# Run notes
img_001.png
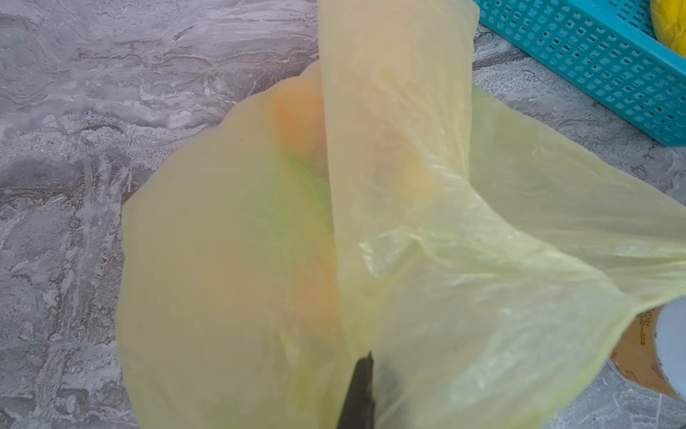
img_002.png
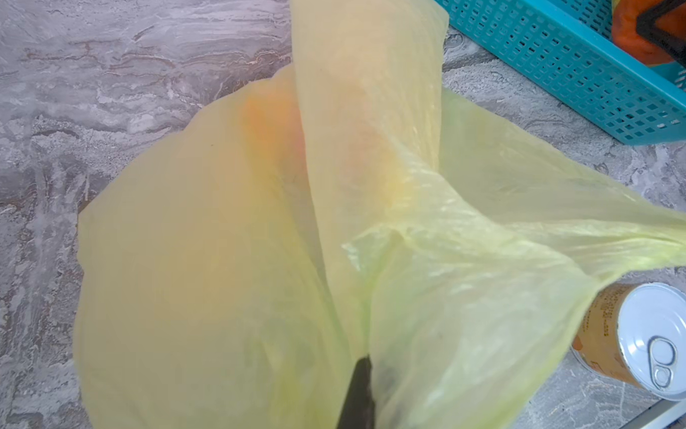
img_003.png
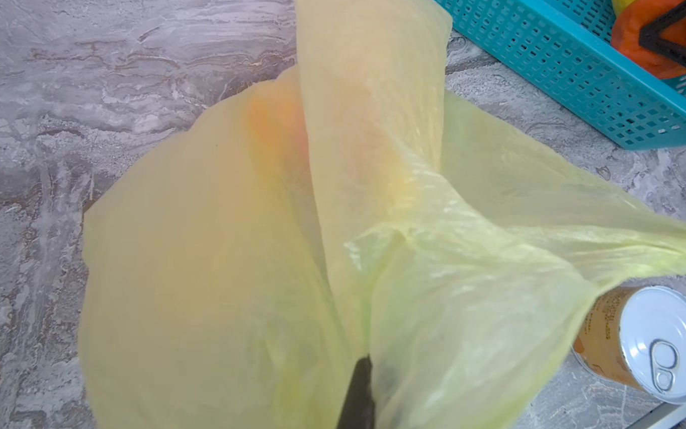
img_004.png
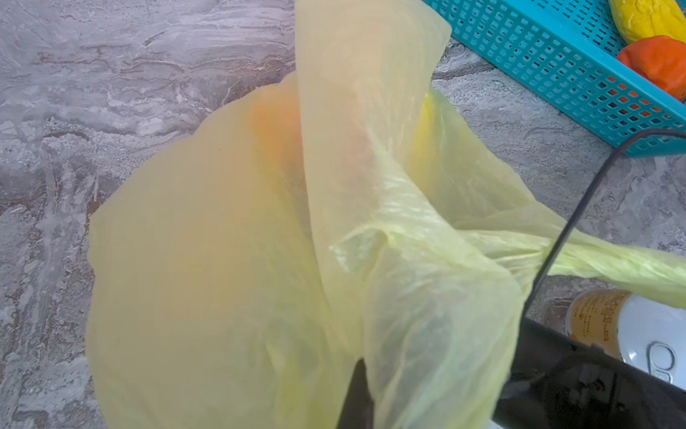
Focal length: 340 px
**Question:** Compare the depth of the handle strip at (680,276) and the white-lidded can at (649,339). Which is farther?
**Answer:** The white-lidded can is further.

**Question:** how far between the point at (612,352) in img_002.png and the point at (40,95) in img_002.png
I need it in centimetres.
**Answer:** About 53.2 cm.

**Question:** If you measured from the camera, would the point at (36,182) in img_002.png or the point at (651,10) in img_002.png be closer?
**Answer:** The nearer one is the point at (651,10) in img_002.png.

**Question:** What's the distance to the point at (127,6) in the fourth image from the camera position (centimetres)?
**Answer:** Depth: 36.4 cm.

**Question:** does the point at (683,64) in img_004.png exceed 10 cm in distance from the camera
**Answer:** yes

